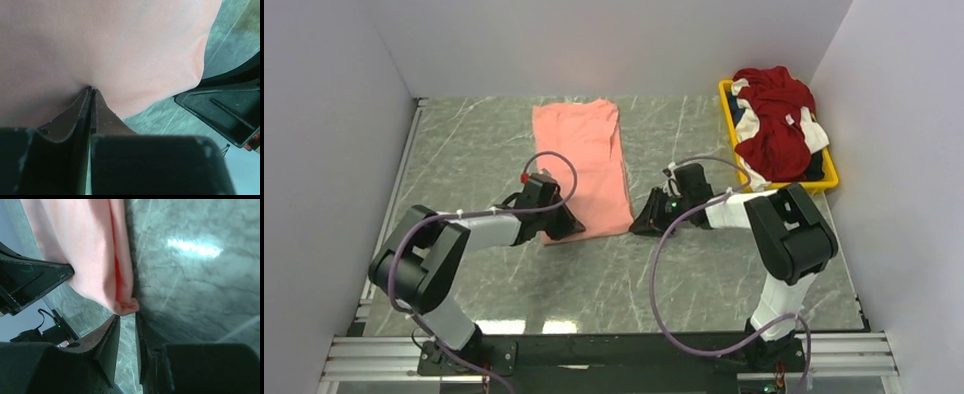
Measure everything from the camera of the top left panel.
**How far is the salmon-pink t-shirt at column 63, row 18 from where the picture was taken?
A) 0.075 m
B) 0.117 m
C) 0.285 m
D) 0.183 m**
B) 0.117 m

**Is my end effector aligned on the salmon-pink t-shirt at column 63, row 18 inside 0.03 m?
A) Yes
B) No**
B) No

